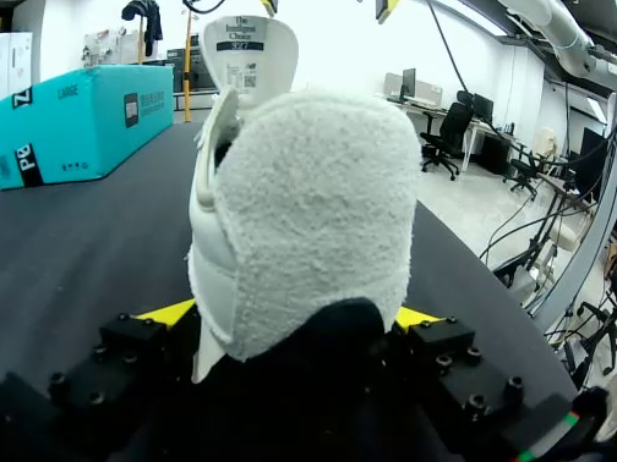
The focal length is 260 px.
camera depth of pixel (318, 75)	274.4 centimeters
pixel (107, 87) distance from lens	22.7 centimeters
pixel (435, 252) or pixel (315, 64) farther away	Pixel (315, 64)
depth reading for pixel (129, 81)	28.6 centimeters
